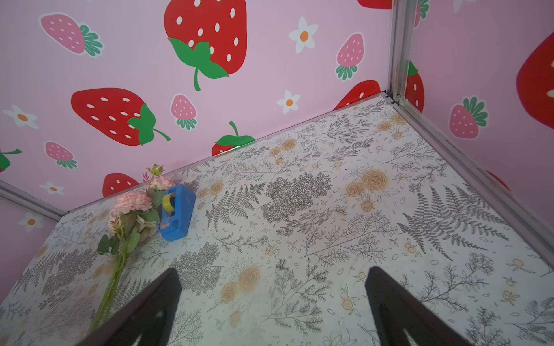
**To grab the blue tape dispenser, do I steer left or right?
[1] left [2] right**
[1] left

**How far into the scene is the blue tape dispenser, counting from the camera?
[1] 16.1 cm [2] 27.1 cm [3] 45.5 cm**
[3] 45.5 cm

